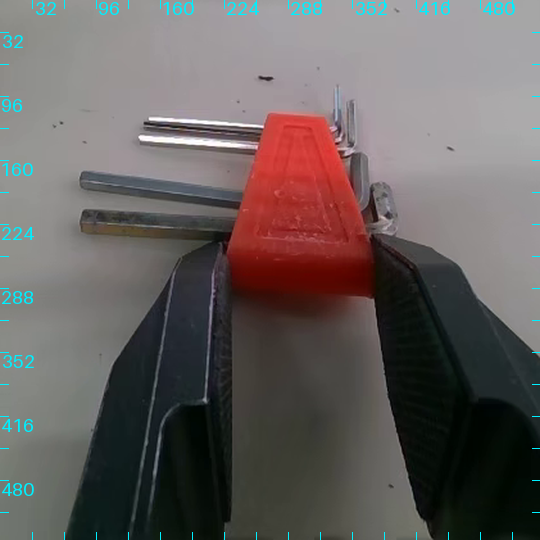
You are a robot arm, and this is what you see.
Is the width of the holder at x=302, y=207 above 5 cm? No
